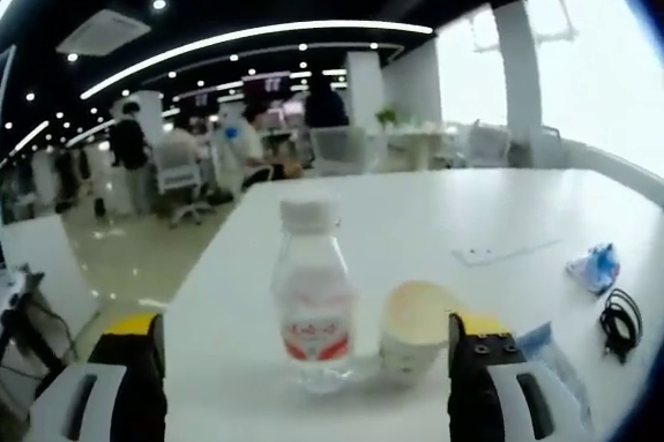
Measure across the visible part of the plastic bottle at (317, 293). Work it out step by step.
Physical size ~ 4.4 cm
Edges: (277, 302), (352, 287)
Size in pixels = sqrt((352 - 277)**2 + (302 - 287)**2) = 76 px
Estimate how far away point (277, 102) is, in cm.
274.0
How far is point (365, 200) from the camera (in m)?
0.608
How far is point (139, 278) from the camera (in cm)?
176.4
